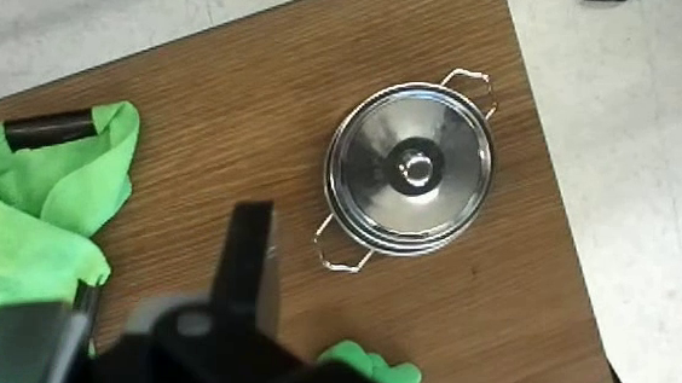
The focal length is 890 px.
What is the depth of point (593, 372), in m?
0.591
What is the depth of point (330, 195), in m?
0.521
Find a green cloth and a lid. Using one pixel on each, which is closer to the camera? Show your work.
Green cloth: at (3, 251), depth: about 46.5 cm
Lid: at (405, 167), depth: about 51.6 cm
Compare the depths: 46.5 < 51.6
Closer to the camera: green cloth
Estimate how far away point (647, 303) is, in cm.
132.3
